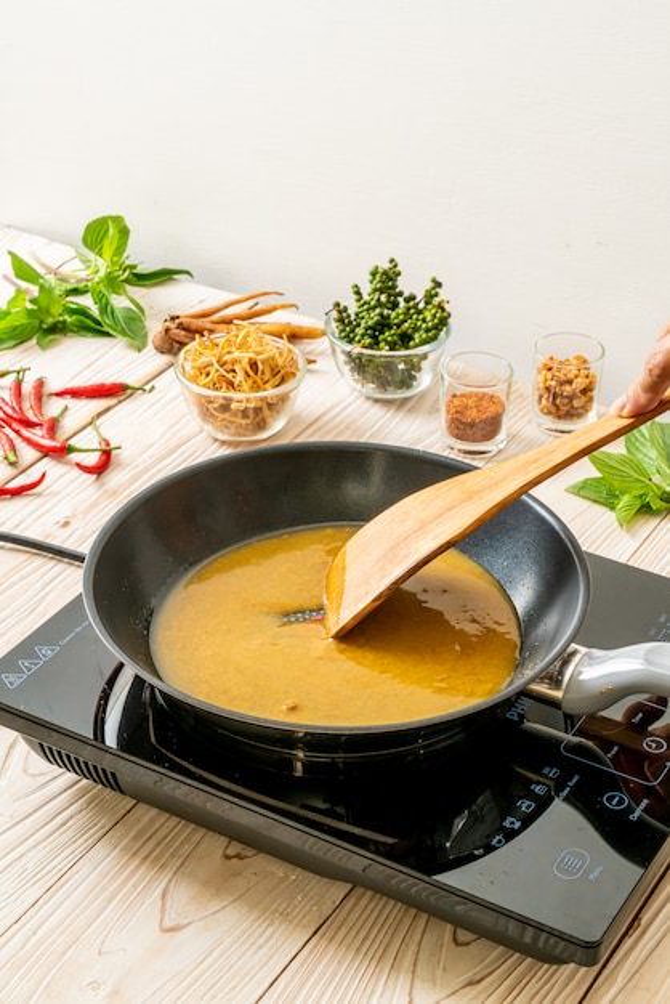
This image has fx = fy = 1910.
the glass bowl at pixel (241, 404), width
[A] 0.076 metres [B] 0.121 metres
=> [A] 0.076 metres
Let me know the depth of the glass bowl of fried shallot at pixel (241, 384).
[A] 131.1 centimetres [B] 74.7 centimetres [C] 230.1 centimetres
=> [A] 131.1 centimetres
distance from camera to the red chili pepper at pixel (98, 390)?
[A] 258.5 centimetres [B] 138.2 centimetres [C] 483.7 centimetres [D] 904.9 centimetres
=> [B] 138.2 centimetres
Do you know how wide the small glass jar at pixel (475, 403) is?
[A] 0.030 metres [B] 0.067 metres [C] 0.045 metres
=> [C] 0.045 metres
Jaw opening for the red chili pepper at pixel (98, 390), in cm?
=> 0.9 centimetres
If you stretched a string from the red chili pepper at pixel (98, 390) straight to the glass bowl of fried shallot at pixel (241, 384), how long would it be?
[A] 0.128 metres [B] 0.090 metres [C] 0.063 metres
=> [A] 0.128 metres
